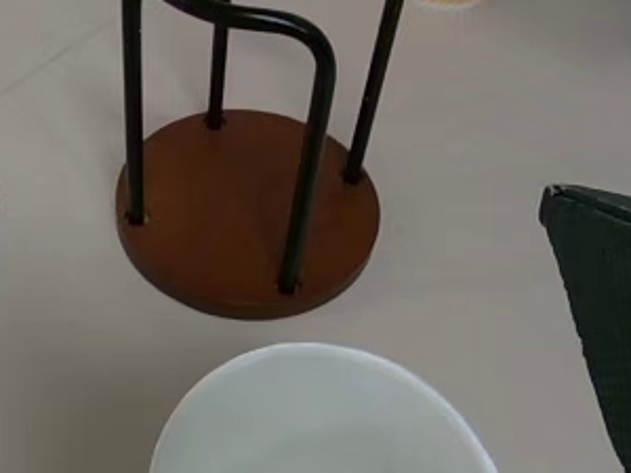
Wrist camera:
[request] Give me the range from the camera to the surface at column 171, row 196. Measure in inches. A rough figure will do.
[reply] 13 in
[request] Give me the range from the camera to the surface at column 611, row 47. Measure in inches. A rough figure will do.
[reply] 17 in
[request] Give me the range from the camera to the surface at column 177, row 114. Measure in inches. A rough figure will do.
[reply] 14 in
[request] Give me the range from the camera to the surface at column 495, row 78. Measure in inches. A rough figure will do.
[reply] 16 in
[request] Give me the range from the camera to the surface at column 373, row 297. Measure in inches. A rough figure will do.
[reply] 12 in
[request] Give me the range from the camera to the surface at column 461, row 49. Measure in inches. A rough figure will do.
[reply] 17 in
